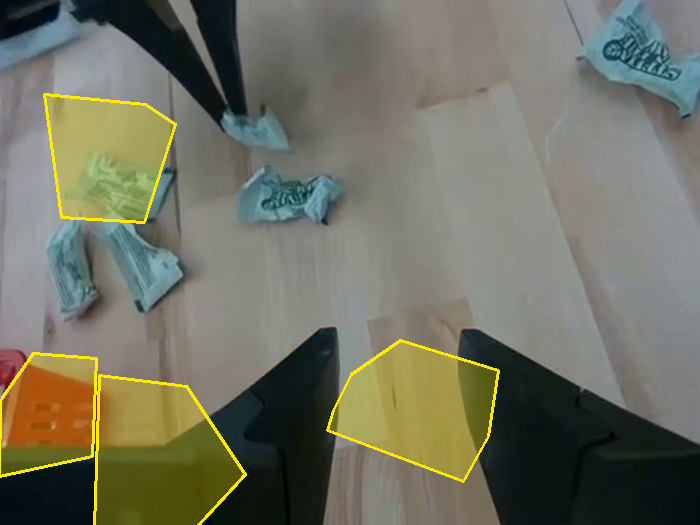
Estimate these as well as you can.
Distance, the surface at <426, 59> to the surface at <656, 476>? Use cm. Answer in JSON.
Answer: {"answer_cm": 22.0}
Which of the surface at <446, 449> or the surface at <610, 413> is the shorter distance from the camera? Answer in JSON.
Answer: {"answer": "surface at <610, 413>"}
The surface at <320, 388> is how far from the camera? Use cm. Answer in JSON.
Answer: {"answer_cm": 7.9}
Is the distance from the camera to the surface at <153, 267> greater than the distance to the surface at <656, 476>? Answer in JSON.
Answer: {"answer": true}
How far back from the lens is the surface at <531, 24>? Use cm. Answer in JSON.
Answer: {"answer_cm": 21.8}
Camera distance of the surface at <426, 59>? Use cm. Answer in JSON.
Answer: {"answer_cm": 23.0}
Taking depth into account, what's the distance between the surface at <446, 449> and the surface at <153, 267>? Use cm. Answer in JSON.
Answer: {"answer_cm": 16.2}
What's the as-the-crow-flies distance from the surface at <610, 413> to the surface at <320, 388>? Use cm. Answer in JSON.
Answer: {"answer_cm": 4.4}
